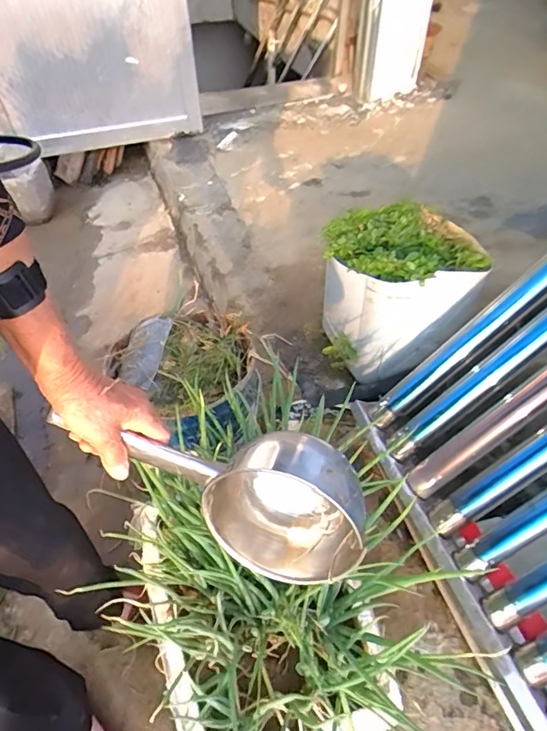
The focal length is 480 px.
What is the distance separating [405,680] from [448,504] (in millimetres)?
296

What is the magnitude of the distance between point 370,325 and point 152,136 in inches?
50.69

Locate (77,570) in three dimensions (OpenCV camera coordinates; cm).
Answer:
(-25.4, 26.4, 62.4)

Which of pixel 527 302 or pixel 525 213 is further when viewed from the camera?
pixel 525 213

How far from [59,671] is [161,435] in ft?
1.687

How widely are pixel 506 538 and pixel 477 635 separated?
0.593 ft

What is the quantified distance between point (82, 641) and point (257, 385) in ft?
1.957

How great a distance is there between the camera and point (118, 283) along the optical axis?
5.304ft

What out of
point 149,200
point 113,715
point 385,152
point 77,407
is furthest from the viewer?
point 385,152

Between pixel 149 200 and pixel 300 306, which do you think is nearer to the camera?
pixel 300 306

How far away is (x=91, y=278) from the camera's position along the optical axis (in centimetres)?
159.5

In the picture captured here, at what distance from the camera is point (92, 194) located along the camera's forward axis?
6.135 feet

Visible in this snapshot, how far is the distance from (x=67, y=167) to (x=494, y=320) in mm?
1693

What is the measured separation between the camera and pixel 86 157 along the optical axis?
1.864 m

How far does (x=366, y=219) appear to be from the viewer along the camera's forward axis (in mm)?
1081

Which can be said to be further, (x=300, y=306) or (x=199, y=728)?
(x=300, y=306)

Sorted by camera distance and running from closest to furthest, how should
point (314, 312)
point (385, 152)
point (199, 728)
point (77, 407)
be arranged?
point (77, 407)
point (199, 728)
point (314, 312)
point (385, 152)

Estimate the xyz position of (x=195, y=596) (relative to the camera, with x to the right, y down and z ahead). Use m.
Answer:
(-0.113, 0.333, 0.696)

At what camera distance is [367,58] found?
189.2 cm

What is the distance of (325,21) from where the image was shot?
2.028m

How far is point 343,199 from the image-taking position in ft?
5.939

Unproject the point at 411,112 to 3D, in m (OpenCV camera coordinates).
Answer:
(0.654, -1.201, 2.296)

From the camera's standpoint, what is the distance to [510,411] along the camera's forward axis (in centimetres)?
85.7
